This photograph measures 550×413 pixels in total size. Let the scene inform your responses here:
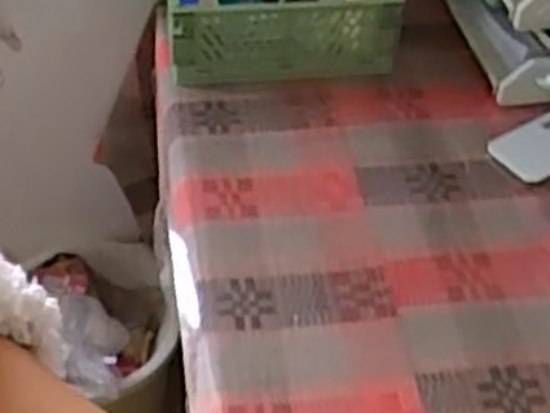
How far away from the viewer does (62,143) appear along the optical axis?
1.283 m

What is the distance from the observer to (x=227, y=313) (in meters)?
0.830

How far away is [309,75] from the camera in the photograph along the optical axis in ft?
3.463

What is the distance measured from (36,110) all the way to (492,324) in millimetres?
687

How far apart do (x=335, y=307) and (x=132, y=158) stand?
0.521 meters

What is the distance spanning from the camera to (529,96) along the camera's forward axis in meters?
1.018

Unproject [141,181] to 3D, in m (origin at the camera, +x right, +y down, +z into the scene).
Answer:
(-0.185, -0.035, 1.305)

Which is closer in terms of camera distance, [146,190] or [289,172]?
[289,172]

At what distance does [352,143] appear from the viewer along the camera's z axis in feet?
3.236

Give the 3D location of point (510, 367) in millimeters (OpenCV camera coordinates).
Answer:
(192, 130, 805)

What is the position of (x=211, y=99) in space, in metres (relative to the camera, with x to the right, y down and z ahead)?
(-0.070, -0.118, 1.027)

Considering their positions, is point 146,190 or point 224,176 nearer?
point 224,176

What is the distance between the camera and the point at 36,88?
122.0 centimetres

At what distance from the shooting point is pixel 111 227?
140.0 cm

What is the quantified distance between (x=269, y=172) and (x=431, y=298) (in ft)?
0.669

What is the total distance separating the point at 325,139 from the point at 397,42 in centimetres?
14.8

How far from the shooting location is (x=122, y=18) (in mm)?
1154

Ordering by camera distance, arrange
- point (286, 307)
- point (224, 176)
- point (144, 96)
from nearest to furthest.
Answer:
point (286, 307)
point (224, 176)
point (144, 96)

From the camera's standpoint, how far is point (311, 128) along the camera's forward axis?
3.284 feet

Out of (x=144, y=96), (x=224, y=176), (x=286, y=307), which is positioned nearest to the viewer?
(x=286, y=307)

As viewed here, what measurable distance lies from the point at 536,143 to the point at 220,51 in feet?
1.133

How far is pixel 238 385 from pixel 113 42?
0.563m
